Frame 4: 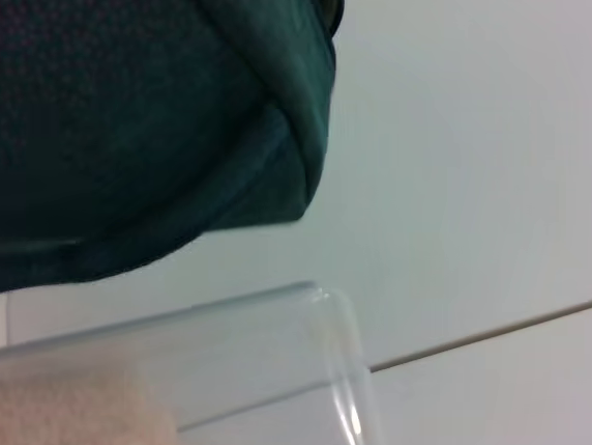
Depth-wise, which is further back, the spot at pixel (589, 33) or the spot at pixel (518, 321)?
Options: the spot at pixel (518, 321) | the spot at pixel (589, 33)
the spot at pixel (589, 33)
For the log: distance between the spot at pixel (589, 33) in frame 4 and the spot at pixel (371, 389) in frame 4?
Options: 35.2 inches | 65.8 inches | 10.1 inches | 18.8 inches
10.1 inches
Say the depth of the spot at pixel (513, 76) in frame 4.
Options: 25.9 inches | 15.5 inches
15.5 inches
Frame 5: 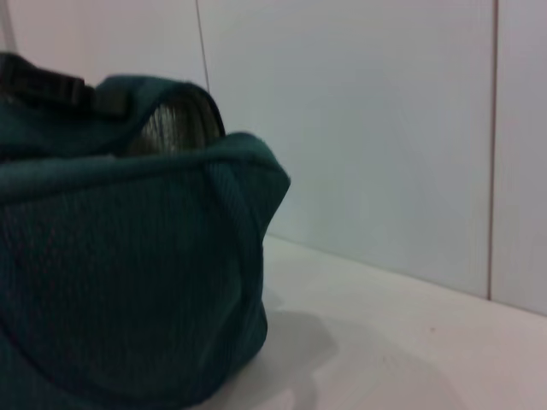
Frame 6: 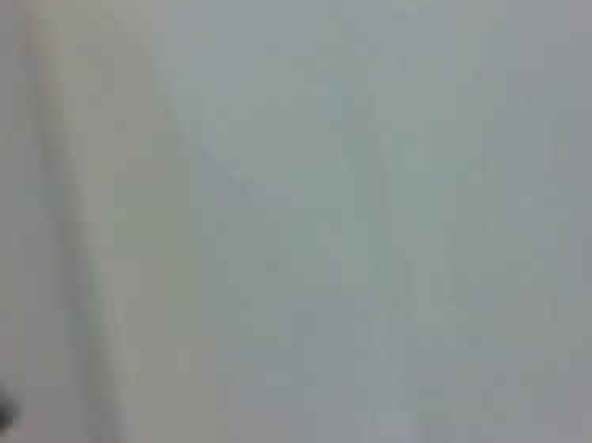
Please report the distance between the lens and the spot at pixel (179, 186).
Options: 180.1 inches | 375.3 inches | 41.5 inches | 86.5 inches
41.5 inches
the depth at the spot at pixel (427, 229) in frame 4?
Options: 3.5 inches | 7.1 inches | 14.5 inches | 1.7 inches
14.5 inches
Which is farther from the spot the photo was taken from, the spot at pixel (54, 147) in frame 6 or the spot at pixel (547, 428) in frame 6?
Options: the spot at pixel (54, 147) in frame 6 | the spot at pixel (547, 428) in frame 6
the spot at pixel (54, 147) in frame 6
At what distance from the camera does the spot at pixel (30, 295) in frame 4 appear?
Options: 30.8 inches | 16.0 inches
16.0 inches
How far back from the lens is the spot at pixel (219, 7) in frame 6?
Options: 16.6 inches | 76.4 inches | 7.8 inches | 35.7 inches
35.7 inches
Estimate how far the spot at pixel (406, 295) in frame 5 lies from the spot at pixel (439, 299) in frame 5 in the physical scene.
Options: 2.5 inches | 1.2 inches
1.2 inches
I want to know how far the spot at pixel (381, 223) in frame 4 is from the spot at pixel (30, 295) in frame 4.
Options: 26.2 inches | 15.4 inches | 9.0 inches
9.0 inches
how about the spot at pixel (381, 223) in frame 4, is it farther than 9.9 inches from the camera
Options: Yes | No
Yes
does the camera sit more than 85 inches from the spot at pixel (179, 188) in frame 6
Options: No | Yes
No
